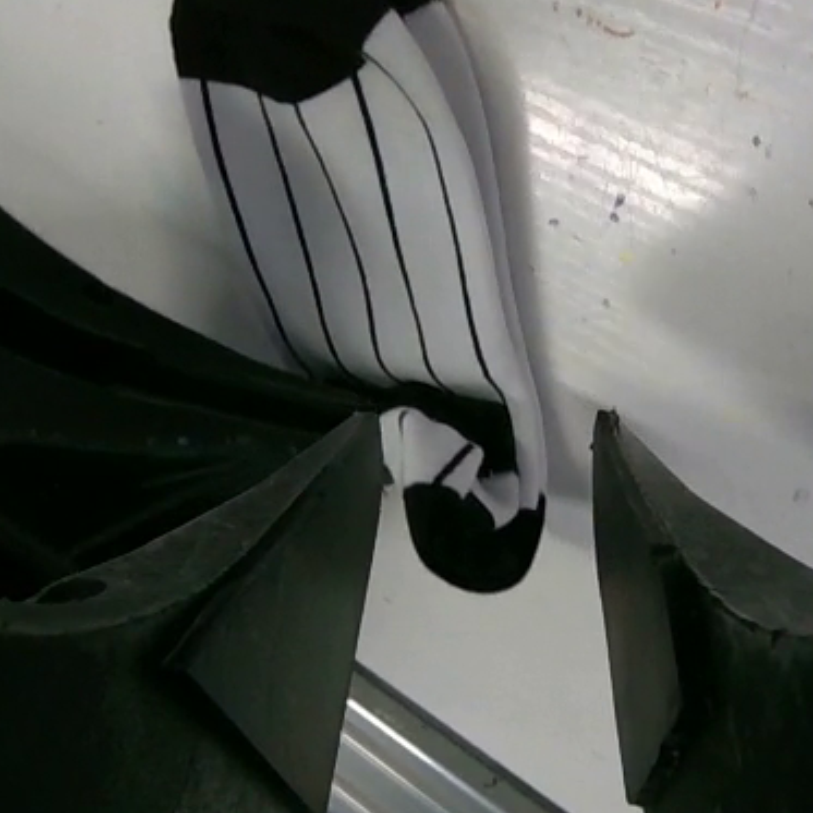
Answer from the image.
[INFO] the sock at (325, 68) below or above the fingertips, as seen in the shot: above
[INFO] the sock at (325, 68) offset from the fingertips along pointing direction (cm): 9
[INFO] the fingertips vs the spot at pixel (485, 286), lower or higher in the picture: lower
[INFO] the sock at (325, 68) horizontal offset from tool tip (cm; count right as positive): -4
